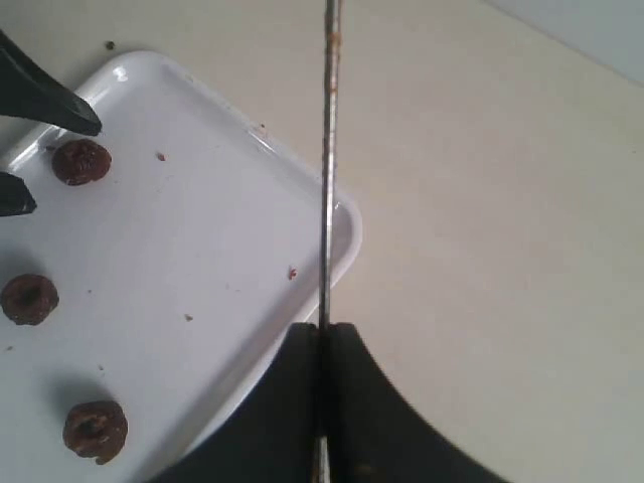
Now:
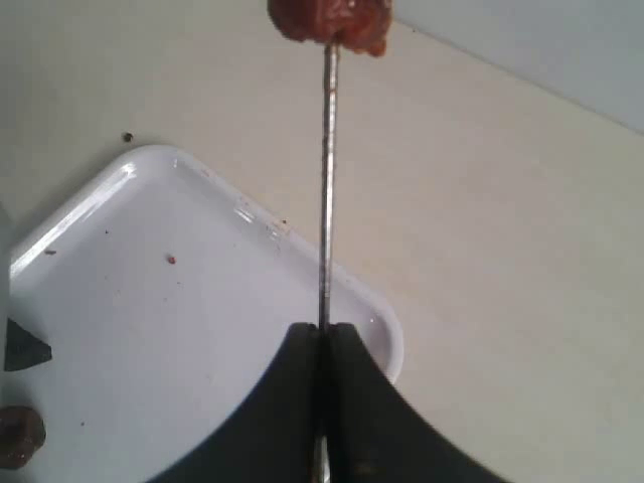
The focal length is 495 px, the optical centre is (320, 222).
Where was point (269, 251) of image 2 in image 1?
[249, 151]
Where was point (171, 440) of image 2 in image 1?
[166, 304]
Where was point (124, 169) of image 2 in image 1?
[115, 72]
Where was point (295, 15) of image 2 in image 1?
moved
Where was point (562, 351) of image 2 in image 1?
[494, 238]
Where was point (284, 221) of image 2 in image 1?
[262, 125]
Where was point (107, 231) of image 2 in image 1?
[100, 131]
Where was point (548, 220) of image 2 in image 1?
[493, 130]
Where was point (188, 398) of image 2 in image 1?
[180, 272]
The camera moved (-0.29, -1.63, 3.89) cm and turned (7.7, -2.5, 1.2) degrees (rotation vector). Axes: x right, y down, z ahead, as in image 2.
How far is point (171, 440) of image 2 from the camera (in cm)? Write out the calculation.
In image 1: (166, 304)
Lens distortion: small
With the camera's turn undone = (166, 304) rotated by (-7.7, 2.5, -1.2) degrees = (187, 376)
Disparity in y = 376 - 440 = -64 px
Pixels from centre = 376 - 222 = 154 px
Depth = (focal length * move down - pixels from centre * move ahead) / disparity = (495 * (-1.63) - 154 * 3.89) / (-64) = (-806.85 - 599.06) / (-64) = -1405.91 / (-64) = 22.0 cm
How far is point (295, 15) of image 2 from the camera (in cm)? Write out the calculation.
In image 1: it moved, so can't triangulate
Depth ~ 8.7 cm
